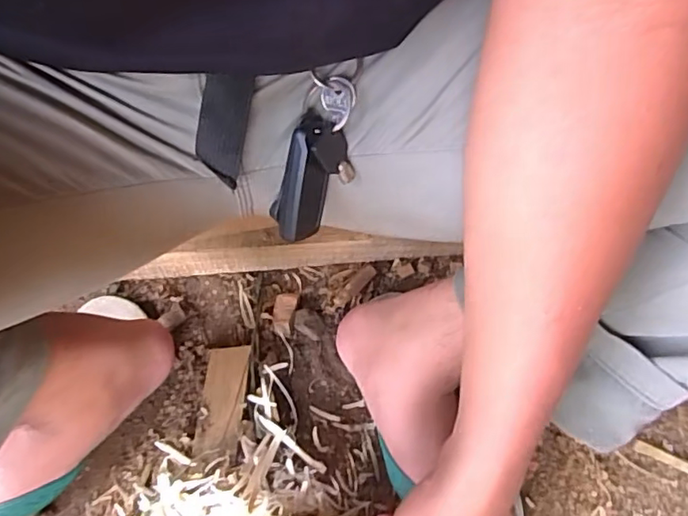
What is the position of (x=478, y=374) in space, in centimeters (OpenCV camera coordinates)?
(7.0, 6.0, 29.9)

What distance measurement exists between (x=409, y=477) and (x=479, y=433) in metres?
0.17

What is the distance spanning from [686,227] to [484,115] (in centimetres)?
13.1

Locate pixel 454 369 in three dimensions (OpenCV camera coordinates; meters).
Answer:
(0.082, 0.083, 0.431)

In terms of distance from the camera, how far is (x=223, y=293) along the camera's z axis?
0.56m

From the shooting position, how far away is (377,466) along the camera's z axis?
0.48 m

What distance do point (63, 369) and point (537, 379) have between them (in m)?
0.30

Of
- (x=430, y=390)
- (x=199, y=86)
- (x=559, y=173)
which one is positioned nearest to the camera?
(x=559, y=173)

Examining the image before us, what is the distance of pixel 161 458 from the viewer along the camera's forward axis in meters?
0.47

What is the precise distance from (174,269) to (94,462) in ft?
0.59

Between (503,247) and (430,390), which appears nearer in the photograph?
(503,247)

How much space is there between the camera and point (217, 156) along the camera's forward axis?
312 mm

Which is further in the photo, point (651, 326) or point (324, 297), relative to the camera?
point (324, 297)

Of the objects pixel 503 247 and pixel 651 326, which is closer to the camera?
pixel 503 247

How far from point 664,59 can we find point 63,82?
28.0cm

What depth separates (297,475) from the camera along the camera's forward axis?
1.492 ft

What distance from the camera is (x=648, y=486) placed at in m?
0.50

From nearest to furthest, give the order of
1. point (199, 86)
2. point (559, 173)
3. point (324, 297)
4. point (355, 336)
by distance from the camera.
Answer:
point (559, 173) < point (199, 86) < point (355, 336) < point (324, 297)

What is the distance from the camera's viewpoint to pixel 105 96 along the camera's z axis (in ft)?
1.02

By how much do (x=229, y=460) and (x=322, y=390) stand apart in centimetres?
10.3

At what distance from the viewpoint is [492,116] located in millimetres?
255

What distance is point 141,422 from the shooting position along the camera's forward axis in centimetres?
51.1

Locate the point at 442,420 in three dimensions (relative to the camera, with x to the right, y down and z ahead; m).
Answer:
(0.075, 0.124, 0.439)
